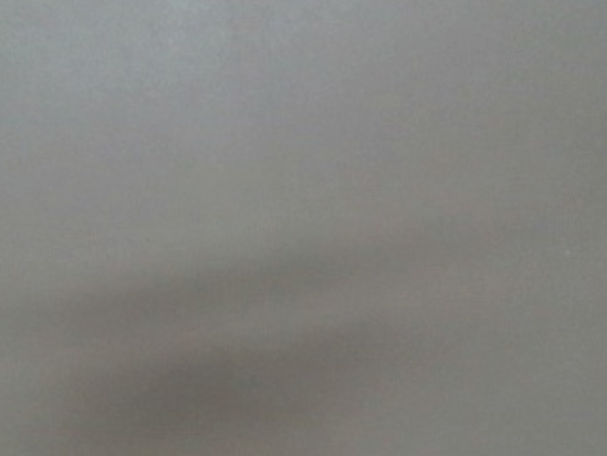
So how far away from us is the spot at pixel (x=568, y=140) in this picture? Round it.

0.60 meters

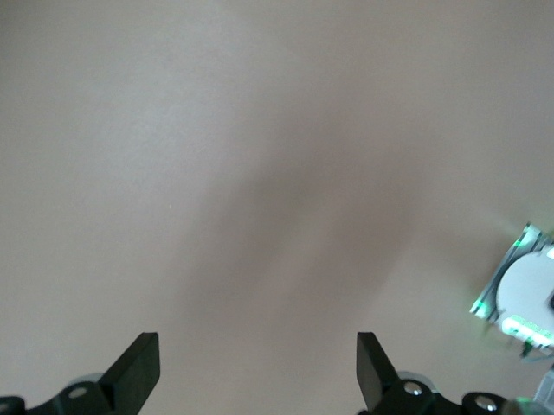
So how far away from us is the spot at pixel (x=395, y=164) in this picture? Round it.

0.53 meters

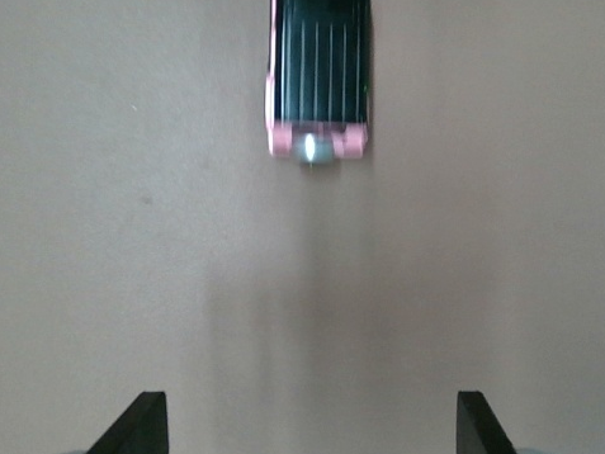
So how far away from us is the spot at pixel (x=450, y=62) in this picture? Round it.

0.27 meters

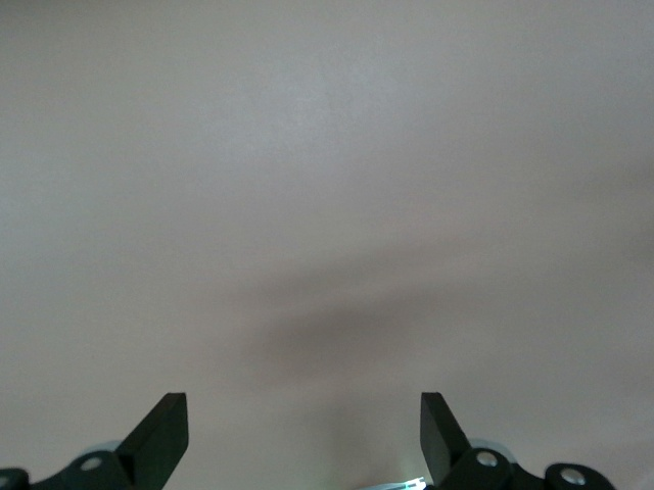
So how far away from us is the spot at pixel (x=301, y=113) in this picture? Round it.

0.54 meters

